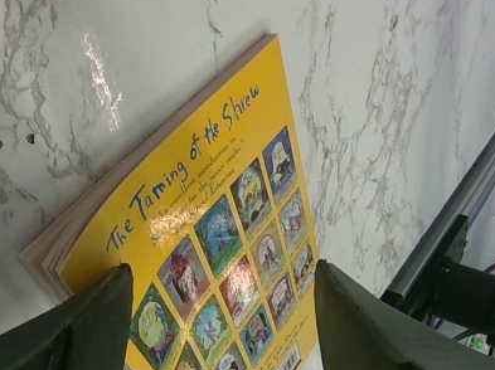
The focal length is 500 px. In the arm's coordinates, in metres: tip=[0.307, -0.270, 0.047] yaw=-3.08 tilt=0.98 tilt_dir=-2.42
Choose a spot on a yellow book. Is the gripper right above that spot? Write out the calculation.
Yellow book: pixel (202, 209)
Going straight down, the gripper lands at: (155, 250)
Offset right in the picture: about 0.026 m
Offset up in the picture: about 0.006 m
Picture right, in the arm's axes = (cos(yaw), sin(yaw)) = (cos(-3.08), sin(-3.08)) = (-0.998, -0.062)
Picture up, in the arm's axes = (-sin(yaw), cos(yaw)) = (0.062, -0.998)
Move = offset right * picture right + offset up * picture up = 0.026 * (-0.998, -0.062) + 0.006 * (0.062, -0.998) = (-0.026, -0.008) m
New position = tip + move = (0.307, -0.270) + (-0.026, -0.008) = (0.281, -0.278) m
Length of the move = sqrt((-0.026)^2 + (-0.008)^2) = 0.027 m
Lined up (within 0.02 m)? 0.027 >= 0.02, so no
